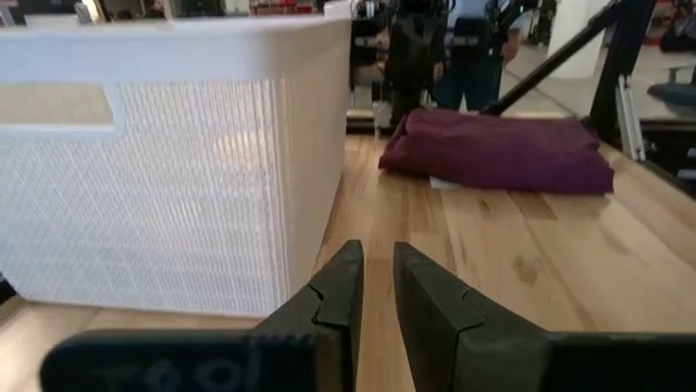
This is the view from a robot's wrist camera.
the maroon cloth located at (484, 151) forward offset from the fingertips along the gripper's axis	39 centimetres
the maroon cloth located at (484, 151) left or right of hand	Right
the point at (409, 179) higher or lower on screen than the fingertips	Higher
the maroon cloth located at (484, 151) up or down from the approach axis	Down
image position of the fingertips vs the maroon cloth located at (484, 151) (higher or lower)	Lower
